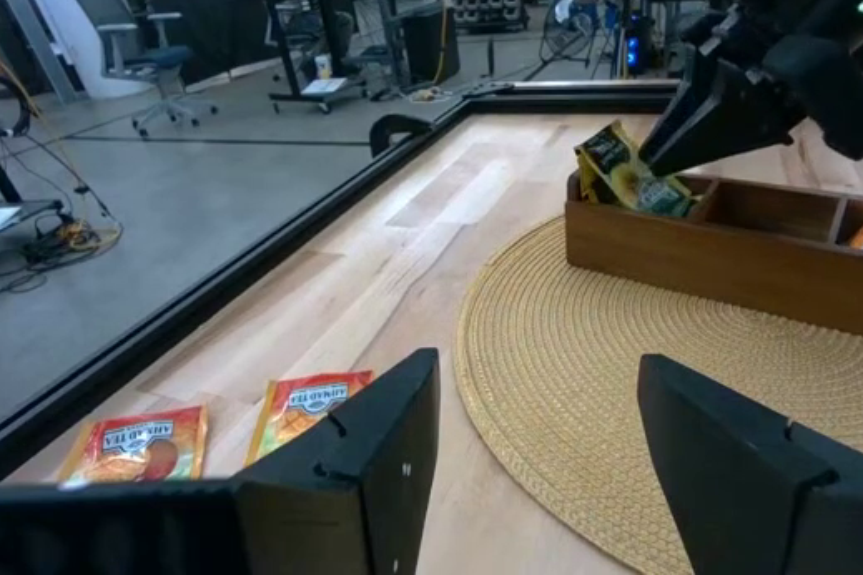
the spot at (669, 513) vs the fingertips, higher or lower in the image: lower
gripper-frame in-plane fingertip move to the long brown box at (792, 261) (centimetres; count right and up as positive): [+15.3, -3.6]
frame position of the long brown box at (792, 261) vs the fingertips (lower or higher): higher
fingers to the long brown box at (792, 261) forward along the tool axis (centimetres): 18.6
